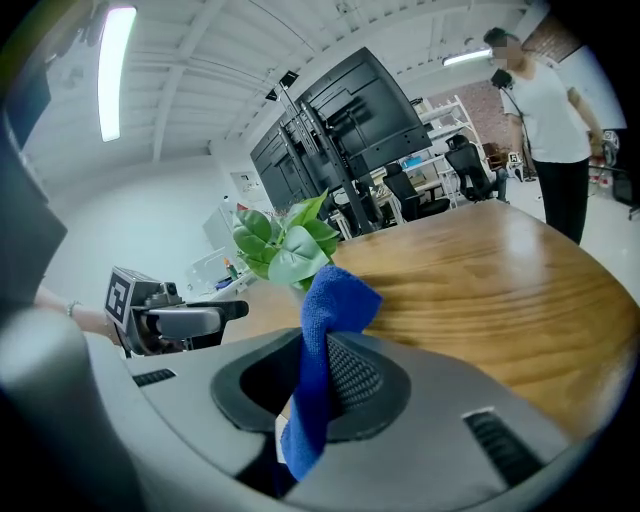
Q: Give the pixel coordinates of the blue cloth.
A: x=327, y=299
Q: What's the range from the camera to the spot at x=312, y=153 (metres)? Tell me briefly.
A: Somewhere near 0.748 m.
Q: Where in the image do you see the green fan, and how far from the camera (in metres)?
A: I can't see the green fan here.
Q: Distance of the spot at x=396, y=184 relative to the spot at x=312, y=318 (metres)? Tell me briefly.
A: 2.249 m or so.
